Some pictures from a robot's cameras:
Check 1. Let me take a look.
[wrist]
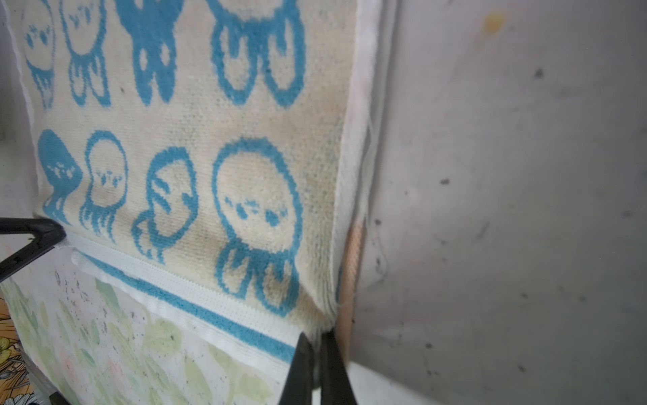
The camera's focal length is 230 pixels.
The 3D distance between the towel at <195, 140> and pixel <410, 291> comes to 10.5 centimeters.
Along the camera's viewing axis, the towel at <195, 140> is 10.1 centimeters out.
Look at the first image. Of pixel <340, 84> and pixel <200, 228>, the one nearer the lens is pixel <340, 84>.
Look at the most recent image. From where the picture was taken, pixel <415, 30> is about 6.1 centimeters away.
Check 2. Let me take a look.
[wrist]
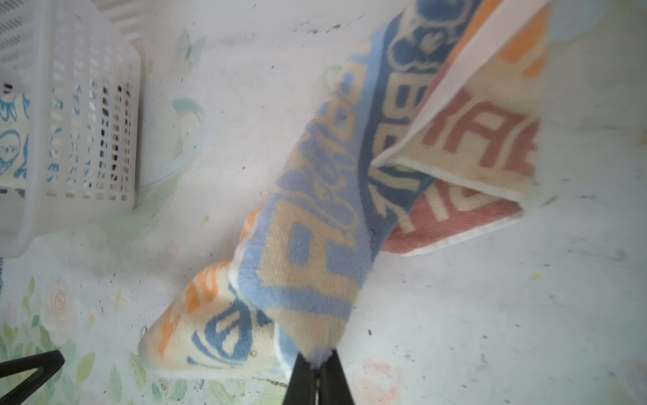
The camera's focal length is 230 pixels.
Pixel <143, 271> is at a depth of 28.8 centimeters.
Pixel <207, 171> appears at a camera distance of 25.6 centimeters.
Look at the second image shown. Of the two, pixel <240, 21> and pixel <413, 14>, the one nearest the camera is pixel <413, 14>.
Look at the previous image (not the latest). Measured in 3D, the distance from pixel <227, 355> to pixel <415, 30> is 16.5 centimeters.
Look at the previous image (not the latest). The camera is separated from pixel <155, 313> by 16.2 centimeters.
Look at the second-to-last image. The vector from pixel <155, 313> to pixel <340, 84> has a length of 18.6 centimeters.
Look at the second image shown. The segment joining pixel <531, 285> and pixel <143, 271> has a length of 39.6 centimeters.
